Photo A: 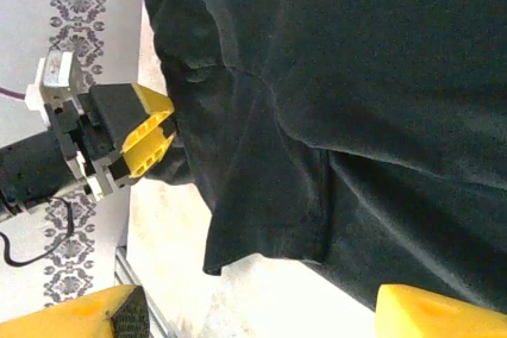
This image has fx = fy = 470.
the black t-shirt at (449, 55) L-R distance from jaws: Right 9.1 cm
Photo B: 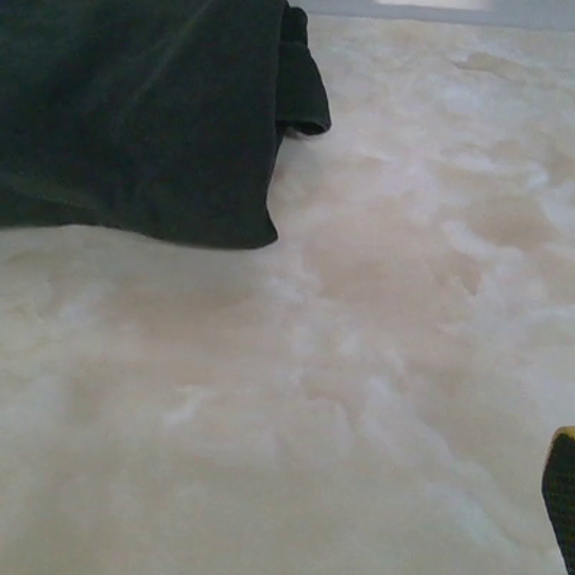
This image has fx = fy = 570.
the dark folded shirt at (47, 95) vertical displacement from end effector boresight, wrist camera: Up 2.3 cm
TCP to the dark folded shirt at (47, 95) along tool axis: 17.5 cm
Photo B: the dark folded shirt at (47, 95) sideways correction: Left 9.0 cm
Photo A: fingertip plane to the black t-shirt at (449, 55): 14.6 cm
